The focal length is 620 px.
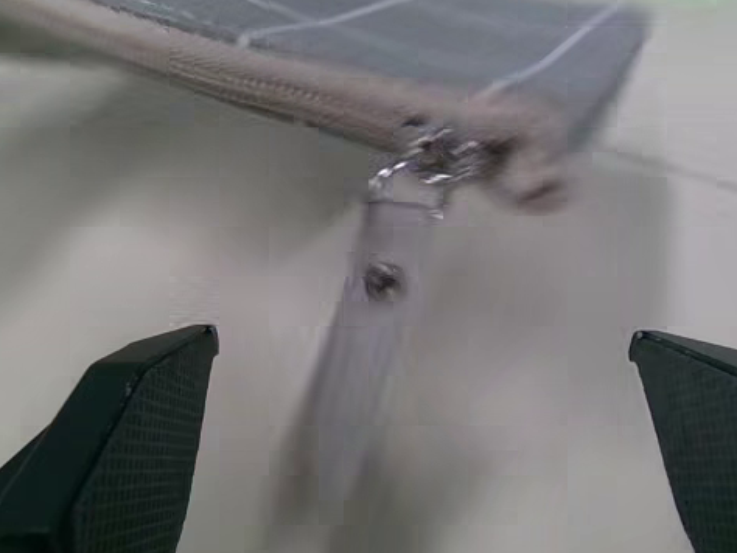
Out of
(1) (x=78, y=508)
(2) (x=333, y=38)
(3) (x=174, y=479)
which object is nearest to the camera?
(1) (x=78, y=508)

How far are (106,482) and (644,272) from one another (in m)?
0.16

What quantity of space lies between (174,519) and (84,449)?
25mm

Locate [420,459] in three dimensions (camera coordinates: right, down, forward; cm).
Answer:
(1.1, 4.0, 13.3)

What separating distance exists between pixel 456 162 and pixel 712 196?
0.501 feet

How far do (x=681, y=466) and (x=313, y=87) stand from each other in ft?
0.27

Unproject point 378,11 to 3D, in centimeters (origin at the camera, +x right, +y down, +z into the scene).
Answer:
(0.2, -5.6, 13.1)

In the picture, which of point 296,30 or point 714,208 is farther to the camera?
point 714,208

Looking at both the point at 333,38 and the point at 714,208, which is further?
the point at 714,208

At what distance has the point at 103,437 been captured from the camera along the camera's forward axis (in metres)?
0.06

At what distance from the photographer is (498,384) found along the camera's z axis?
0.458 feet

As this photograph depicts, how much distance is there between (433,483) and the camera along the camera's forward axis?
0.428 ft

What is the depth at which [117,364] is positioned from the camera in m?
0.08

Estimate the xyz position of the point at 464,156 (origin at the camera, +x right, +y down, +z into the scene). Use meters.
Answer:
(0.015, -0.019, 0.101)

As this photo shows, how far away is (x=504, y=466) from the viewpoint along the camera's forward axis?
0.13 m

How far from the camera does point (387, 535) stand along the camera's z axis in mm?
124

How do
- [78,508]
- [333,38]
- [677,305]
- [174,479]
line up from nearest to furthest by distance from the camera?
[78,508], [174,479], [333,38], [677,305]

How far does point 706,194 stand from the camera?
21.3 cm

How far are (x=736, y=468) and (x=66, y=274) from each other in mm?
168

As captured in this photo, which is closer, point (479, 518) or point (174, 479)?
point (174, 479)

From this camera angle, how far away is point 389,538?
0.405 ft

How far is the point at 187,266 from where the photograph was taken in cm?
17.2

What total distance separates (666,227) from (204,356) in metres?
0.16
